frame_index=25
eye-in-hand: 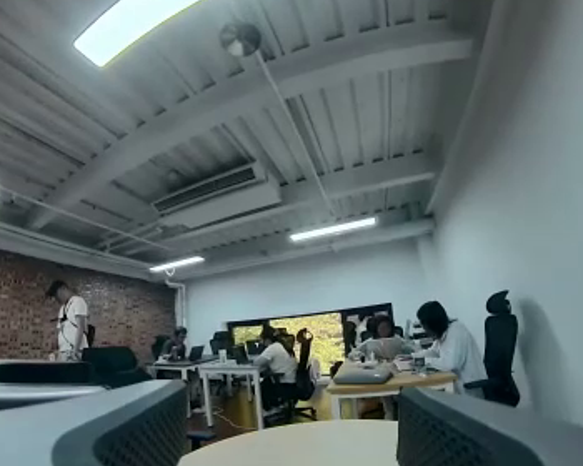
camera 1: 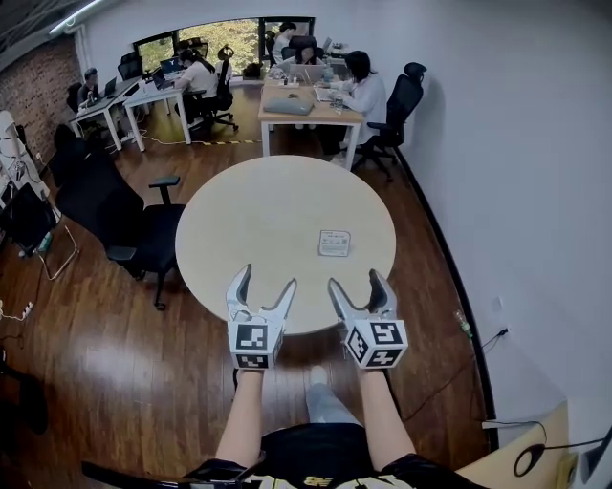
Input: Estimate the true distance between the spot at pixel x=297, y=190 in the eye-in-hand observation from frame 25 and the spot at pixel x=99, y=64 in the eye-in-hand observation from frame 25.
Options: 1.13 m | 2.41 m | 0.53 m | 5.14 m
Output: 2.41 m
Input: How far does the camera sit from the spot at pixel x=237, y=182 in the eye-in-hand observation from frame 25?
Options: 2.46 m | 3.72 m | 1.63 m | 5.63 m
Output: 2.46 m
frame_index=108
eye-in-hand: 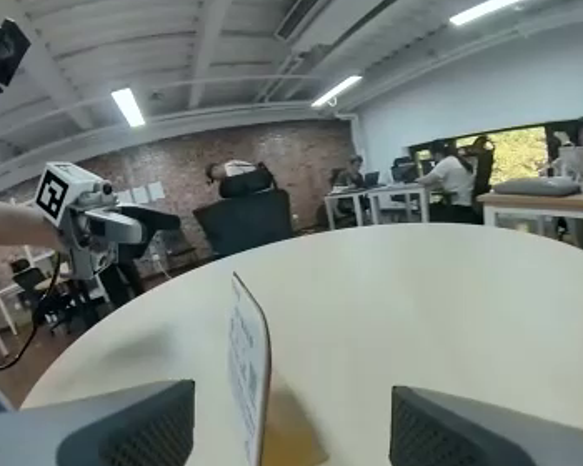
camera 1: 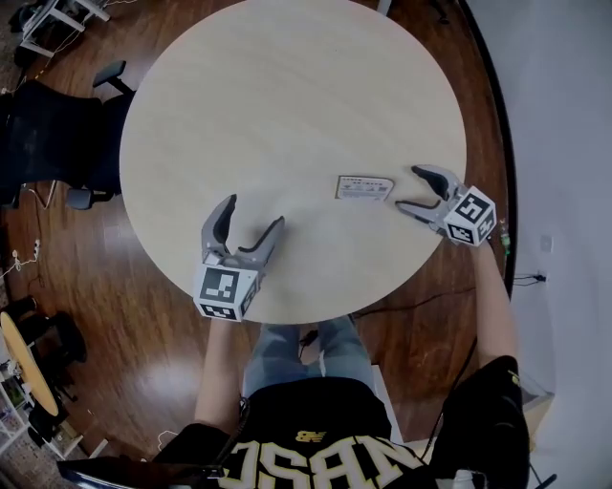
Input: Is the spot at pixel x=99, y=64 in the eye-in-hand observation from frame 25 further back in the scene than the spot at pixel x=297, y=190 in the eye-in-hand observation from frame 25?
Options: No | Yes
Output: No
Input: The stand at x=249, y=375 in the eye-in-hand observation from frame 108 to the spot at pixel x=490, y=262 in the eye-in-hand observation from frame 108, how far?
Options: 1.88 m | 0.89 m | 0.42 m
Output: 0.42 m
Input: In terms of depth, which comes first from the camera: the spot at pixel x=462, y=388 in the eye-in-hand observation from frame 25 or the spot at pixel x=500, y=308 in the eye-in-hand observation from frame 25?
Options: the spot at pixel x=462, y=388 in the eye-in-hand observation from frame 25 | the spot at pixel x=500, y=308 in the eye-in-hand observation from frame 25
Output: the spot at pixel x=462, y=388 in the eye-in-hand observation from frame 25
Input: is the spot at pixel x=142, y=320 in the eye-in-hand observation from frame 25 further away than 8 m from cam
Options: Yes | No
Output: No
